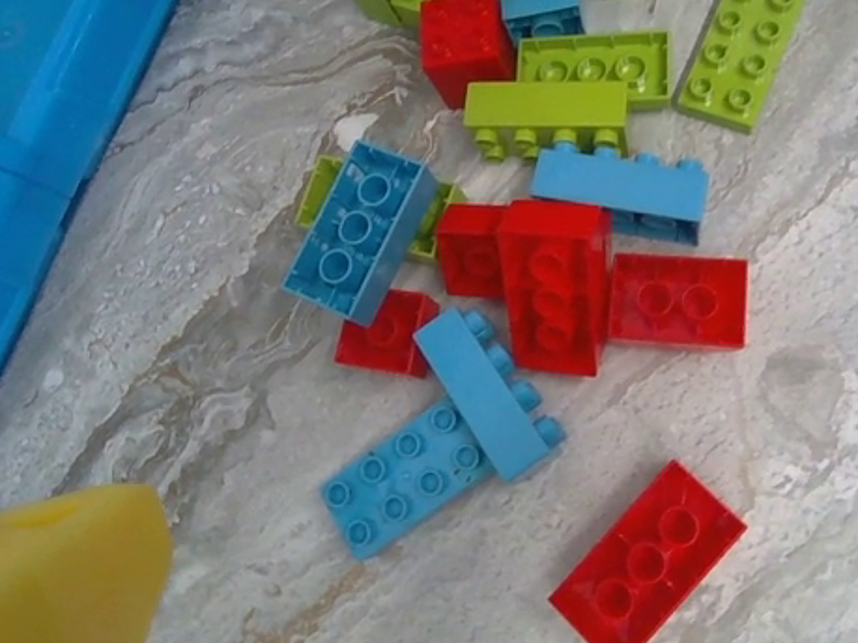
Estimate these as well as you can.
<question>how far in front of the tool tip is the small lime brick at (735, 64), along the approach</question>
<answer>23.2 cm</answer>
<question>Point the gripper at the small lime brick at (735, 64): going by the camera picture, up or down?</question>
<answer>up</answer>
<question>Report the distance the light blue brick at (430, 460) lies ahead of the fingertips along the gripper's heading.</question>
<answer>14.1 cm</answer>
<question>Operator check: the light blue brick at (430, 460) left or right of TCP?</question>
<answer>left</answer>
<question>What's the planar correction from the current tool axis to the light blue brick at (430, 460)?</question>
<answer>3.5 cm to the left / 11.4 cm down</answer>
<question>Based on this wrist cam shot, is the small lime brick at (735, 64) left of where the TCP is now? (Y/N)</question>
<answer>N</answer>
